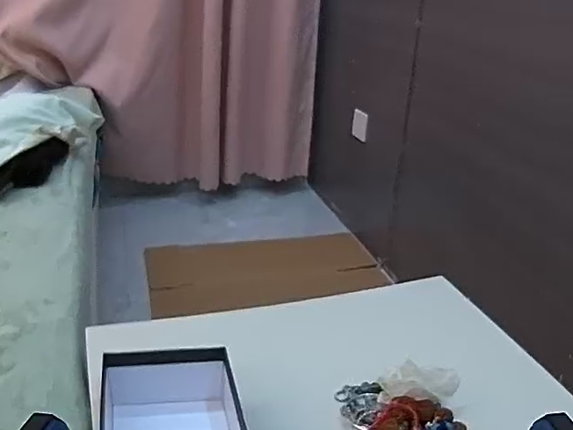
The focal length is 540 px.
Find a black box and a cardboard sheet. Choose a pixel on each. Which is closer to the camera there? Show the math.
Black box: pixel (171, 415), depth ≈ 43.8 cm
Cardboard sheet: pixel (211, 276), depth ≈ 151.1 cm
Depths: 43.8 < 151.1
Closer to the camera: black box
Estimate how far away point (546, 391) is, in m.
0.486
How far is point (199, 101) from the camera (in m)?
1.797
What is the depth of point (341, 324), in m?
0.583
